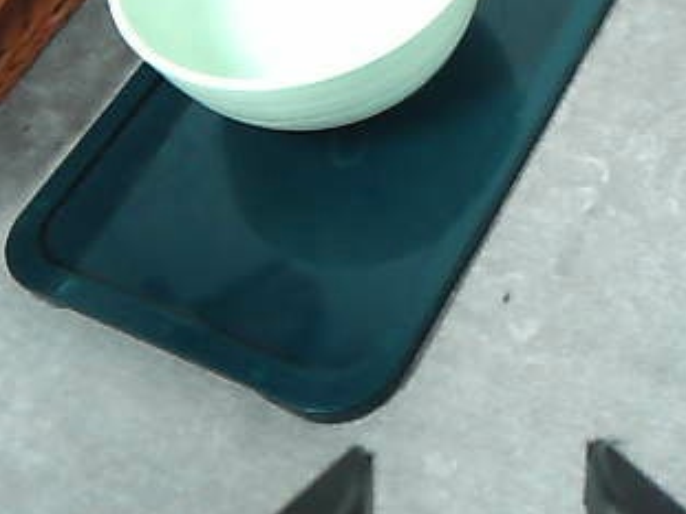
the surface at (651, 65) camera depth (inches):
14.0
measured depth of the surface at (232, 501) (inches):
12.4
the surface at (477, 62) depth from viewpoint (inches):
14.7
est. distance the surface at (541, 18) to the surface at (462, 221) (inches):
3.8
the surface at (369, 204) to the surface at (477, 62) dist (inches):
2.8
distance from the surface at (232, 501) to the surface at (651, 65) (inches):
8.3
the surface at (541, 18) z distance from camera (inches):
14.8
depth at the surface at (177, 254) (inches):
14.3
